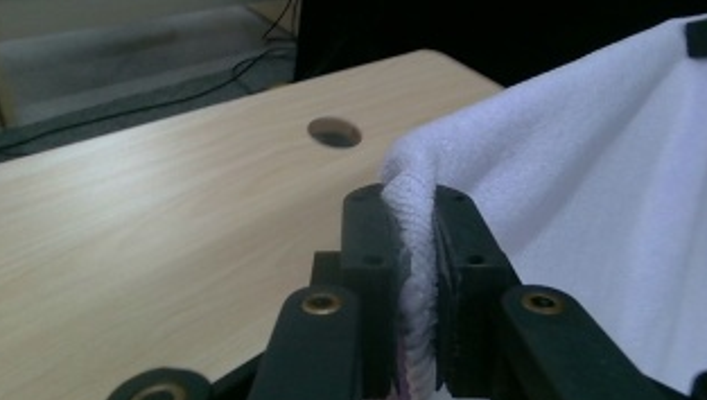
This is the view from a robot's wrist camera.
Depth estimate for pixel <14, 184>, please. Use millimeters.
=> 323 mm, roughly.
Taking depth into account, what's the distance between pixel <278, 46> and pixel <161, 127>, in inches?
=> roughly 68.9 in
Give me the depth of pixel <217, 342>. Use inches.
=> I'd say 10.5 in.
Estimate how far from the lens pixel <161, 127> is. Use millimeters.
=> That's 398 mm.
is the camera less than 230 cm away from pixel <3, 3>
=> Yes
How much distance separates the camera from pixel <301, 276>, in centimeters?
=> It's about 31.1 cm away.
